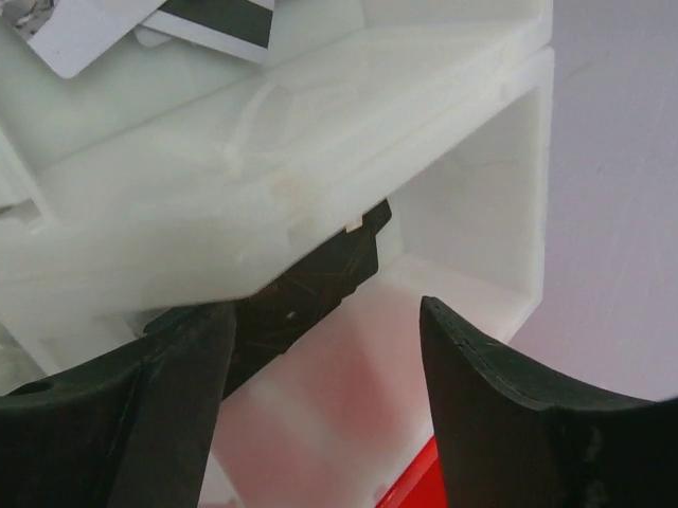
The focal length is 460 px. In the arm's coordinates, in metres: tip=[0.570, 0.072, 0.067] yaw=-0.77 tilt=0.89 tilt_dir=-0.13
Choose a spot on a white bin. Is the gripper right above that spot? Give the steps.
White bin: at (120, 191)
Where the gripper would land: (237, 264)
Offset right in the picture ≈ -0.052 m
Offset up in the picture ≈ 0.048 m
Picture right, in the arm's axes = (cos(yaw), sin(yaw)) = (cos(-0.77), sin(-0.77)) = (0.718, -0.696)
Picture up, in the arm's axes = (-sin(yaw), cos(yaw)) = (0.696, 0.718)
Move = offset right * picture right + offset up * picture up = -0.052 * (0.718, -0.696) + 0.048 * (0.696, 0.718) = (-0.004, 0.071) m
Goal = tip + move = (0.570, 0.072) + (-0.004, 0.071) = (0.566, 0.143) m
Distance to move = sqrt((-0.004)^2 + 0.071^2) = 0.071 m
Lined up (within 0.02 m)? 0.071 >= 0.02, so no
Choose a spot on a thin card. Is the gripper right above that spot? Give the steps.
Thin card: at (70, 29)
Where the gripper would land: (237, 264)
Offset right in the picture ≈ -0.045 m
Offset up in the picture ≈ 0.083 m
Picture right, in the arm's axes = (cos(yaw), sin(yaw)) = (cos(-0.77), sin(-0.77)) = (0.718, -0.696)
Picture up, in the arm's axes = (-sin(yaw), cos(yaw)) = (0.696, 0.718)
Move = offset right * picture right + offset up * picture up = -0.045 * (0.718, -0.696) + 0.083 * (0.696, 0.718) = (0.025, 0.091) m
Goal = tip + move = (0.570, 0.072) + (0.025, 0.091) = (0.595, 0.163) m
Distance to move = sqrt(0.025^2 + 0.091^2) = 0.094 m
Lined up (within 0.02 m)? 0.094 >= 0.02, so no
